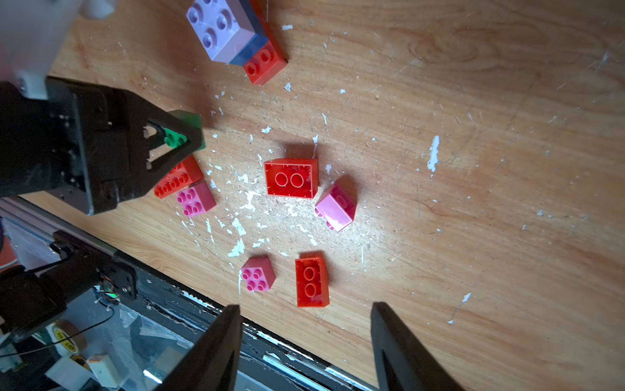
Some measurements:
Q: Compute the depth of the pink brick located at [196, 200] in camera coordinates. (Unit: centimetres) Digits only.
A: 25.9
Q: how far do the fingers have to go forward to get to the lilac brick located at [335, 207]
(Unit: centimetres) Digits only.
A: 10.4
Q: Does the lilac brick located at [335, 207] lie left or right of the jaws?
A: right
Q: Could you work out how far sideways the hand needs to shift to line up with the pink brick located at [196, 200] (centimetres)? Digits only. Positive means right.
A: -13.2
